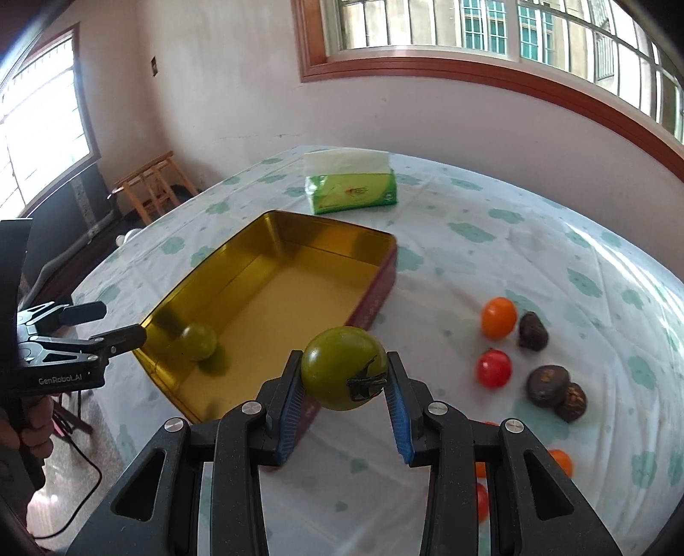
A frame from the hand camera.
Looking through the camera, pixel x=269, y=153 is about 46.3 inches away.
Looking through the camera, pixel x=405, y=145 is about 30.0 inches away.
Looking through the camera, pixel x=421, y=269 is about 11.3 inches away.
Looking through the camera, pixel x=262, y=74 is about 33.9 inches away.
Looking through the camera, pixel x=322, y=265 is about 12.0 inches away.
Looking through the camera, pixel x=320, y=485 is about 5.7 inches away.
